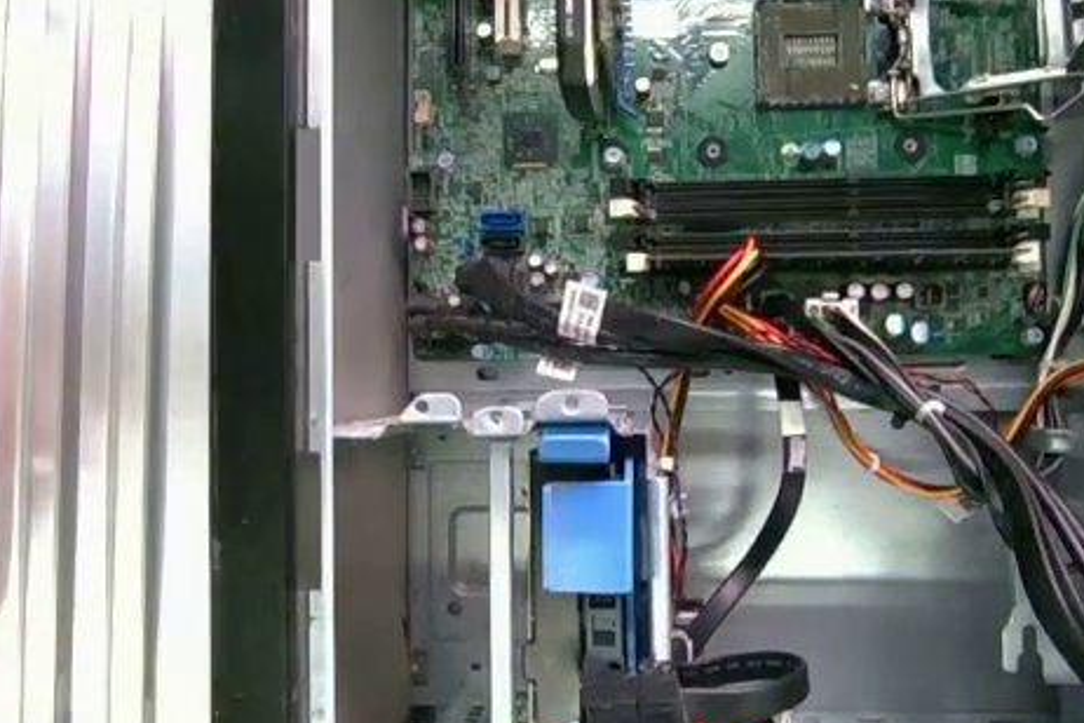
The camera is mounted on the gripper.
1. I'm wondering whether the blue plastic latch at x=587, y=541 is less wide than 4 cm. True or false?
True
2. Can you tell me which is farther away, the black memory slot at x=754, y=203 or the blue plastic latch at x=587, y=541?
The black memory slot
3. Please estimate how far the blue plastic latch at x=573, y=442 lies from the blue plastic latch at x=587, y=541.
2.4 cm
